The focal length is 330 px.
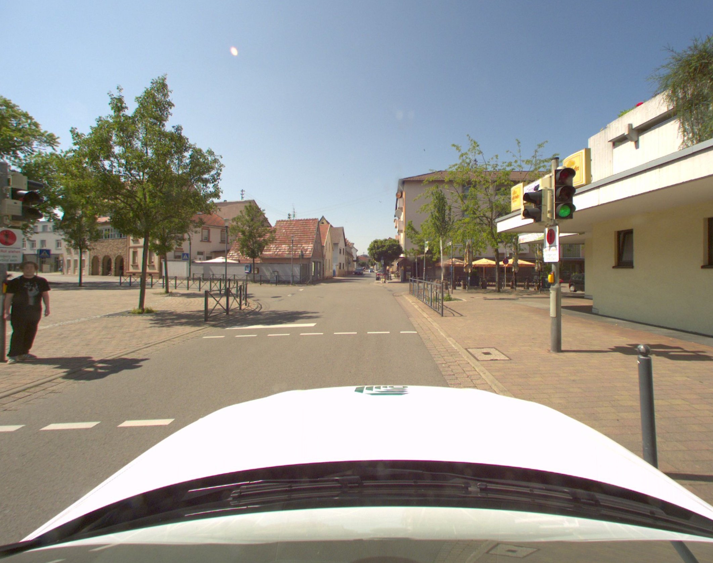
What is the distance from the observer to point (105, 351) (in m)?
6.50

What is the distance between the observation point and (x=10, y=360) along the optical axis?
5.91 m

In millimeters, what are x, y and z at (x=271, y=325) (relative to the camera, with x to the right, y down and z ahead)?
(-2295, 1168, 9209)

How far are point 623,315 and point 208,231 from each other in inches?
1852

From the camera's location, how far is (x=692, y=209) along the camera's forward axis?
6.35 metres

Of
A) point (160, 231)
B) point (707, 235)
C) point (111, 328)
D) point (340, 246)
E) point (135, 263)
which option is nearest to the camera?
point (707, 235)

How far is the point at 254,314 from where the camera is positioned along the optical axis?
1207 centimetres

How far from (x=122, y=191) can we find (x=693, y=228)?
15.1 m

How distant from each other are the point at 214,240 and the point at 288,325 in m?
42.2

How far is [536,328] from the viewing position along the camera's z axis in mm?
7137

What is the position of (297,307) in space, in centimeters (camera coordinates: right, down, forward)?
(-240, 105, 1371)

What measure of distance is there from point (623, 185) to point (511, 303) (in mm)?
7025

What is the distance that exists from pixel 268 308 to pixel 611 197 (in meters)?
12.4

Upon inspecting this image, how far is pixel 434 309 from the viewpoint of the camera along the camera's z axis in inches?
439

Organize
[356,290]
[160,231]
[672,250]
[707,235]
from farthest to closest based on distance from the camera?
1. [356,290]
2. [160,231]
3. [672,250]
4. [707,235]

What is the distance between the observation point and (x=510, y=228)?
34.1ft

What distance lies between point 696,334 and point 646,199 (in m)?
2.82

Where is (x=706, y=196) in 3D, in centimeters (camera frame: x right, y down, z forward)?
(669, -160, 573)

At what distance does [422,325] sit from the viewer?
8.31 m

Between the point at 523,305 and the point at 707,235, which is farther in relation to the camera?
the point at 523,305

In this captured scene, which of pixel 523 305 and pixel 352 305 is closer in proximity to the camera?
pixel 523 305

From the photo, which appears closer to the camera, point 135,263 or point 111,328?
point 111,328

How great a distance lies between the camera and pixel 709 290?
6.12 meters
